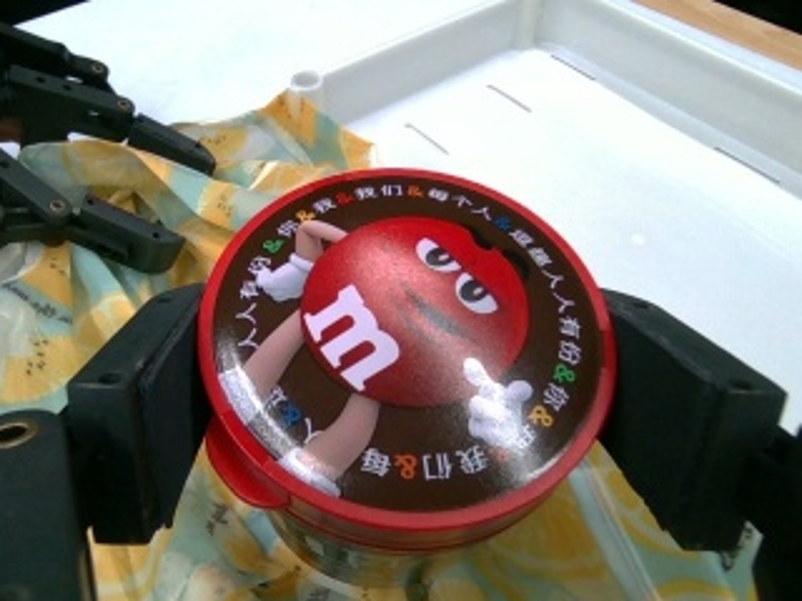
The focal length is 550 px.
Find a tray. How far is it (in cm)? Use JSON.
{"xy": [692, 76], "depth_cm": 29.0}
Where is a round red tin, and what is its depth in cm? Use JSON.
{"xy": [407, 326], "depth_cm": 8.5}
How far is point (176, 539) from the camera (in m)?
0.147
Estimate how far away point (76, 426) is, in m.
0.068
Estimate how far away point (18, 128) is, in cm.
23.6
